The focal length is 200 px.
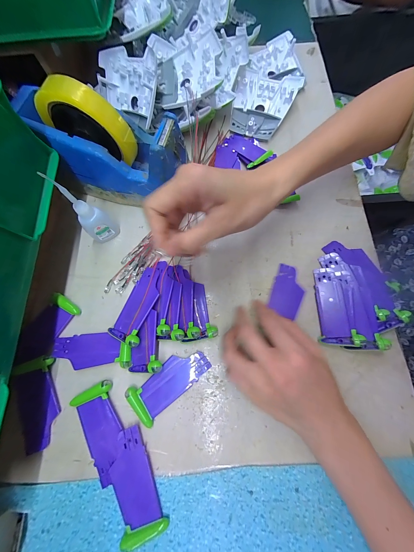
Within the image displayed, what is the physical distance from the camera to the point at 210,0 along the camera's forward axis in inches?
11.44

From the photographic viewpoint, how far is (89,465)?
20.9cm

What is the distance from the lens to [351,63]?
53.4 cm

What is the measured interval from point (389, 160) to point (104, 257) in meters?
0.393

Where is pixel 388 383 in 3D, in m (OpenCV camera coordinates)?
(0.197, 0.117, 0.222)

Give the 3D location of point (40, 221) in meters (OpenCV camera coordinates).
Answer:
(-0.174, -0.057, 0.214)

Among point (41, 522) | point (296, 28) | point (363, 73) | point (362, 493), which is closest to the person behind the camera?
point (362, 493)

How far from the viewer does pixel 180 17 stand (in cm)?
31.5

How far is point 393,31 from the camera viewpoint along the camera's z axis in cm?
47.6

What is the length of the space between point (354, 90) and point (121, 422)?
3.076ft

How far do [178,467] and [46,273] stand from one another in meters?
0.282

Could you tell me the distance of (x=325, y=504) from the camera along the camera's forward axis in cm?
19.3

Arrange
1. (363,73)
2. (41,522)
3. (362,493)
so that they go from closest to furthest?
(362,493), (41,522), (363,73)

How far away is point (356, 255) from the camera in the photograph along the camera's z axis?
25.6cm

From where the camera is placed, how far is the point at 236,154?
0.308 meters

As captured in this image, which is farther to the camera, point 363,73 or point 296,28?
point 363,73

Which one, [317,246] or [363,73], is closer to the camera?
[317,246]

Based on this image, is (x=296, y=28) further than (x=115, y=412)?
Yes

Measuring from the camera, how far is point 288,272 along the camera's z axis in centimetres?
26.2

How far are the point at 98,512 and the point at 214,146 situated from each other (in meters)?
0.466

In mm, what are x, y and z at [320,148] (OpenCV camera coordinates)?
(104, -117, 188)

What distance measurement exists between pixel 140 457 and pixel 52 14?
50.6cm

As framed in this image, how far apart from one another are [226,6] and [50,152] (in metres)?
0.312
